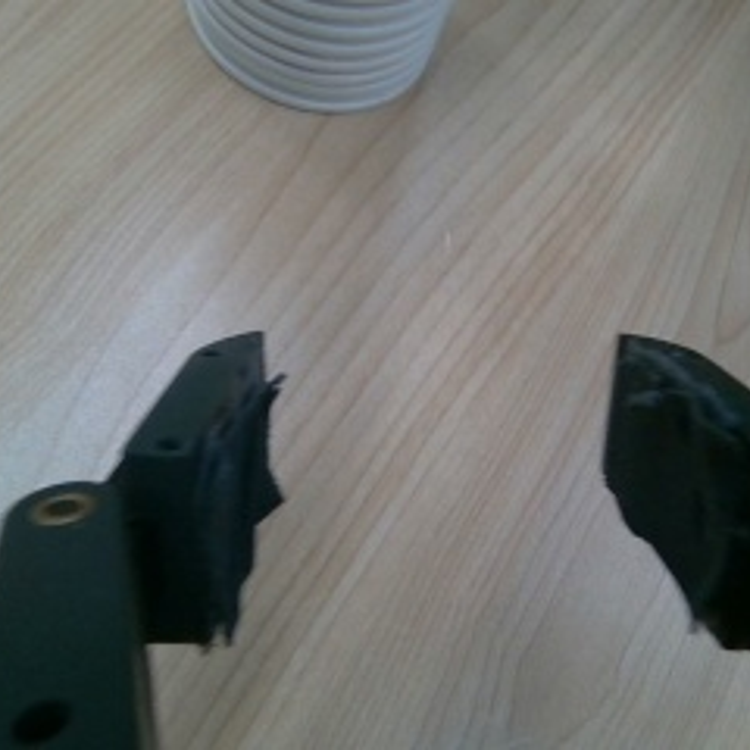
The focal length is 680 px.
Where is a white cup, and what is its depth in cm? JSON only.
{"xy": [329, 54], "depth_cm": 16.8}
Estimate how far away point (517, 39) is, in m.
0.21
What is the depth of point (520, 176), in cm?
19.4
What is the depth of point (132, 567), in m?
0.07
